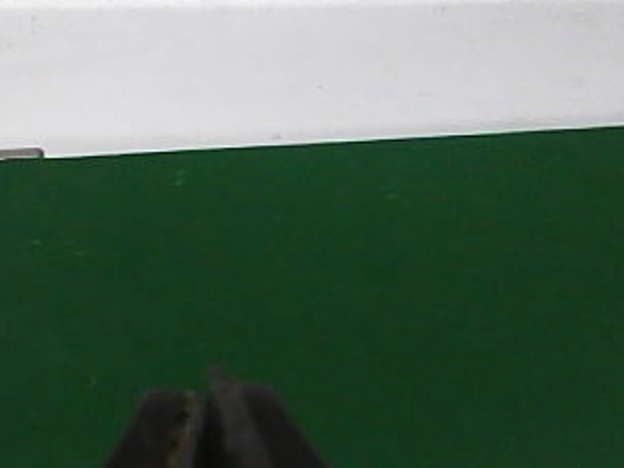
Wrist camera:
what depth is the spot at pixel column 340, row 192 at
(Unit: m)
About 0.387 metres.

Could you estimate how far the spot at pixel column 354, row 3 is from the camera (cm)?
About 56.2 centimetres.

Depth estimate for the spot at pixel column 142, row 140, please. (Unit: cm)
About 48.3 centimetres.

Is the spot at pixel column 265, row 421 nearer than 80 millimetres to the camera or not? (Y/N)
N.

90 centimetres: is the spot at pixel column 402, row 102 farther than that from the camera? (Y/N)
N.

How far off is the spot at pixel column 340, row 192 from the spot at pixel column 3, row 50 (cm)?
About 22.3 centimetres.

